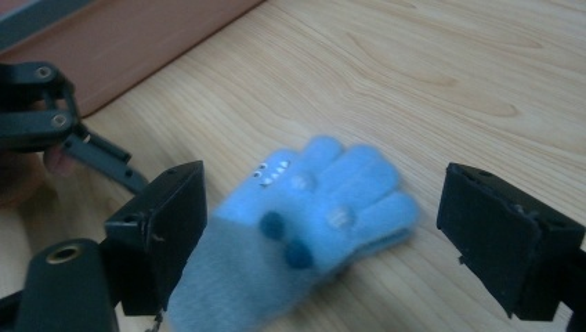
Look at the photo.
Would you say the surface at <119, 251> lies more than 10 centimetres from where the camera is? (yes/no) no
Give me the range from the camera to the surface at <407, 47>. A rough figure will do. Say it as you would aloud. twenty-three centimetres
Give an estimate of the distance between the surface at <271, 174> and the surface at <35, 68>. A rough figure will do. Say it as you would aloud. thirteen centimetres
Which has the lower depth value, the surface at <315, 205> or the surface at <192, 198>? the surface at <192, 198>
